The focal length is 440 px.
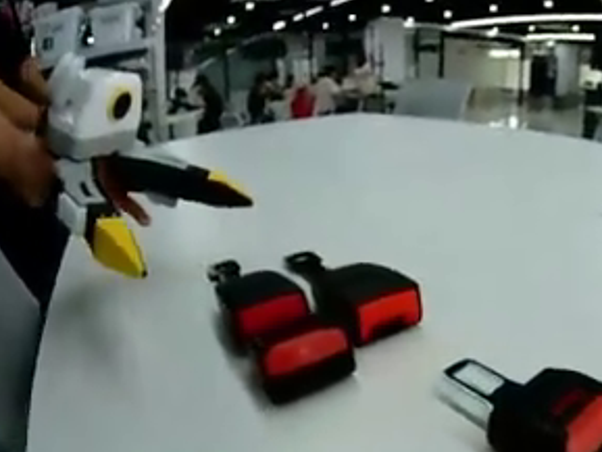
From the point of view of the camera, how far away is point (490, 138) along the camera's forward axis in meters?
1.026

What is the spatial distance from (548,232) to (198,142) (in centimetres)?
119.0

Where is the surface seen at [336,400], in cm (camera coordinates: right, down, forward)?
(1.5, 9.1, 21.8)

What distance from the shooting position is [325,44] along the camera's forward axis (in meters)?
6.403

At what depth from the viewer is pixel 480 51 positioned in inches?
220.20

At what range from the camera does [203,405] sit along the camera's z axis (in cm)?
23.0

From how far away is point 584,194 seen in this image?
0.522 metres

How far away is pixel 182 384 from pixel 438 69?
6.375 metres

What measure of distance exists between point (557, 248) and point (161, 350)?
1.150 ft

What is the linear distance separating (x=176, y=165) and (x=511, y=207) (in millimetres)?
382

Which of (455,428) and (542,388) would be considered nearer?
(542,388)

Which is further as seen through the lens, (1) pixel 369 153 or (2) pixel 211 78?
(2) pixel 211 78

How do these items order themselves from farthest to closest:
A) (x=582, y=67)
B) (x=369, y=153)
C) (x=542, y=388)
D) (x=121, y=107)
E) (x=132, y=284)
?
(x=582, y=67) → (x=369, y=153) → (x=132, y=284) → (x=121, y=107) → (x=542, y=388)

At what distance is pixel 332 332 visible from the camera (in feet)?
0.749

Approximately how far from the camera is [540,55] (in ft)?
17.072

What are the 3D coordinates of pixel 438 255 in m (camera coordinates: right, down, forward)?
(0.121, 0.026, 0.377)

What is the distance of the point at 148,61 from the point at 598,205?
2.315 m

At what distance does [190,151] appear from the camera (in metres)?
1.227

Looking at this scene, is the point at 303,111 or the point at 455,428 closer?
the point at 455,428

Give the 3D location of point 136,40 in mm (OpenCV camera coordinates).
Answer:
(-933, -956, 2094)

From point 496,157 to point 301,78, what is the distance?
5969 mm

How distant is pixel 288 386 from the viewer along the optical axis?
0.211m

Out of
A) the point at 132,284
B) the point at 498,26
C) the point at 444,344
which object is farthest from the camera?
the point at 498,26
